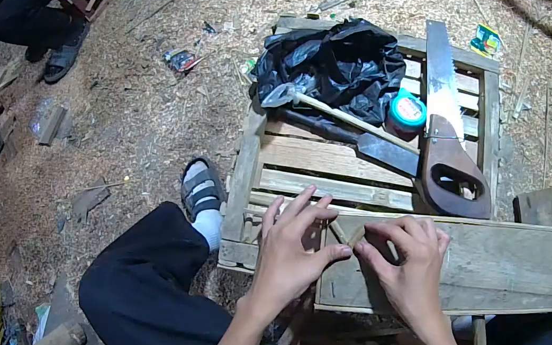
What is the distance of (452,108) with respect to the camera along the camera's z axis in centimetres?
43.3

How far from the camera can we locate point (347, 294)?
392 millimetres

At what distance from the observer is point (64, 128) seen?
3.305 ft

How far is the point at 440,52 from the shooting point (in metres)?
0.459

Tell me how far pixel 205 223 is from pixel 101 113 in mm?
597

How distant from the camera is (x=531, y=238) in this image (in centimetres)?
34.5

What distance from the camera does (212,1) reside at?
1.015 metres

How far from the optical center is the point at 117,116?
0.983 metres

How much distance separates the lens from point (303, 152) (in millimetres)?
483

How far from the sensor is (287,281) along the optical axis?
1.157 feet

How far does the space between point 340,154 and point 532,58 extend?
95.0 centimetres

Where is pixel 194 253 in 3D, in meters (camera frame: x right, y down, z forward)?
(-0.155, 0.142, 0.577)

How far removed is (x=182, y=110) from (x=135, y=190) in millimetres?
269

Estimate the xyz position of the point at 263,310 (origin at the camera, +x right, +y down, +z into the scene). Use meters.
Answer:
(-0.019, 0.152, 0.344)

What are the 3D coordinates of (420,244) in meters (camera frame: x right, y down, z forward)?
(0.158, 0.079, 0.329)
